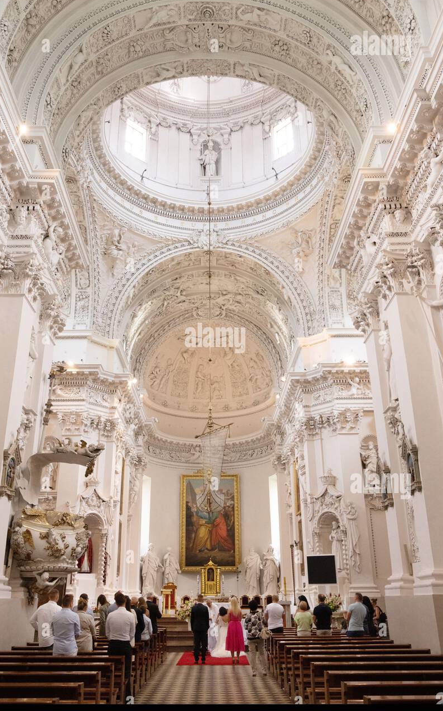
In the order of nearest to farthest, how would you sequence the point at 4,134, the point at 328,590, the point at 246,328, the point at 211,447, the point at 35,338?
the point at 4,134
the point at 35,338
the point at 328,590
the point at 211,447
the point at 246,328

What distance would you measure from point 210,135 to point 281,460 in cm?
1429

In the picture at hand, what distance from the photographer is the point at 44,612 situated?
6.80 meters

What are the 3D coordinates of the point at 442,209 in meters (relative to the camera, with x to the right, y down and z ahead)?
(3.02, -1.99, 7.73)

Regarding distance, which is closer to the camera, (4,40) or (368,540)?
(4,40)

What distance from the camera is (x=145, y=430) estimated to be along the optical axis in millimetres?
26438

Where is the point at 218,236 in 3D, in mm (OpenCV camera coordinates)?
(-107, -4474, 21060)

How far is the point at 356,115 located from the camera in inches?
456

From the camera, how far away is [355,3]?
10.4 metres

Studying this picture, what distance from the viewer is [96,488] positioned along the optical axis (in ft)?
56.1

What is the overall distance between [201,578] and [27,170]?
22526 mm

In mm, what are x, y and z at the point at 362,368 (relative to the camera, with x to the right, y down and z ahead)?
(4565, 430, 18172)

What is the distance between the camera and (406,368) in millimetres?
8561

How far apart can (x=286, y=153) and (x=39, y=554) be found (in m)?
17.9

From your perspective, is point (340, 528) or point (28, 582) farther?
point (340, 528)

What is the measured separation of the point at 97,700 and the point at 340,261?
9.50m

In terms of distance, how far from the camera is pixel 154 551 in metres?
27.3

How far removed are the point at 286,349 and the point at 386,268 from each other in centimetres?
1423

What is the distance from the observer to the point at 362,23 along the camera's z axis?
10.5 metres

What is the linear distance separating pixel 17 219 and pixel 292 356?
45.1 feet

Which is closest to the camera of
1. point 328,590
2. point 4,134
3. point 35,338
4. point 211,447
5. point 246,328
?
point 4,134

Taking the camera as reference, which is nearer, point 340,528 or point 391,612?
point 391,612

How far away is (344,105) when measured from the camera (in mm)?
11882
